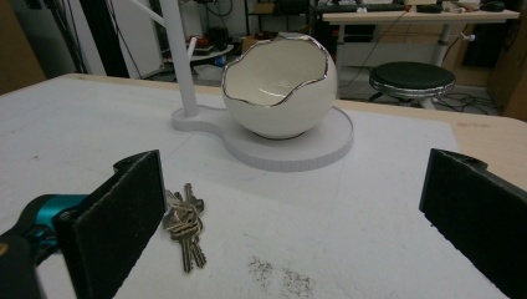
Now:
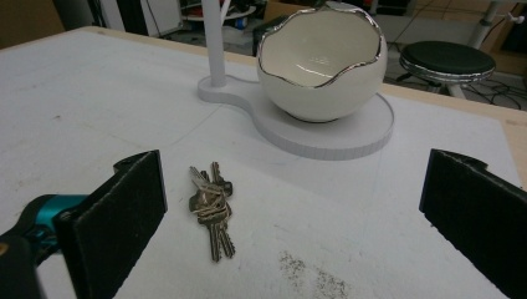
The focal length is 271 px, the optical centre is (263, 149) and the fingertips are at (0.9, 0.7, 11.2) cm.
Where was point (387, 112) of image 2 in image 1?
[346, 123]
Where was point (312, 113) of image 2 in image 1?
[276, 131]
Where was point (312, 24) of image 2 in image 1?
[269, 52]
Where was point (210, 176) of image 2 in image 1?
[183, 196]
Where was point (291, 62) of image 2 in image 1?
[255, 88]
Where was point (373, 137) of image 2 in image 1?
[334, 147]
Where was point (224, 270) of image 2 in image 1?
[195, 280]
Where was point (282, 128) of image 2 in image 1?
[250, 147]
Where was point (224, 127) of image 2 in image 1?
[197, 152]
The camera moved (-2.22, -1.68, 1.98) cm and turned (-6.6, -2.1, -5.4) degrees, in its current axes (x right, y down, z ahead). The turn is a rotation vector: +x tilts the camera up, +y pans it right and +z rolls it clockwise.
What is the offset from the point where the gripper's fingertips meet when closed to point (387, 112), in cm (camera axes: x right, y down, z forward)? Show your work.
Match in image 1: (346, 123)
Lens distortion: small
With the camera's turn undone = (346, 123) rotated by (6.6, 2.1, 5.4) degrees = (362, 99)
Parallax in x = 362 - 387 = -25 px
Pixels from centre = 362 - 263 = 99 px
Depth = (focal length * move right - pixels from centre * move ahead) / parallax = (271 * (-2.22) - 99 * 1.98) / (-25) = (-601.62 - 196.02) / (-25) = -797.64 / (-25) = 31.9 cm
Right of the camera = (x - centre x) * depth / focal length = (387 - 263) * 31.9 / 271 = 14.6 cm
Down from the camera = (y - centre y) * depth / focal length = (112 - 149) * 31.9 / 271 = -4.4 cm
Offset = (right, down, depth) - fingertips = (14.6, -4.4, 31.9) - (0.9, 0.7, 11.2) = (13.7, -5.1, 20.7) cm
Between the fingers? no
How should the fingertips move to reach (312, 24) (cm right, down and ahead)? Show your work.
Match in image 1: (269, 52)
Lens distortion: small
With the camera's turn undone = (269, 52) rotated by (6.6, 2.1, 5.4) degrees = (291, 16)
Parallax in x = 291 - 312 = -21 px
Pixels from centre = 291 - 263 = 28 px
Depth = (focal length * move right - pixels from centre * move ahead) / parallax = (271 * (-2.22) - 28 * 1.98) / (-21) = (-601.62 - 55.44) / (-21) = -657.06 / (-21) = 31.3 cm
Right of the camera = (x - centre x) * depth / focal length = (312 - 263) * 31.3 / 271 = 5.7 cm
Down from the camera = (y - centre y) * depth / focal length = (24 - 149) * 31.3 / 271 = -14.4 cm
Offset = (right, down, depth) - fingertips = (5.7, -14.4, 31.3) - (0.9, 0.7, 11.2) = (4.8, -15.1, 20.1) cm
Between the fingers? no
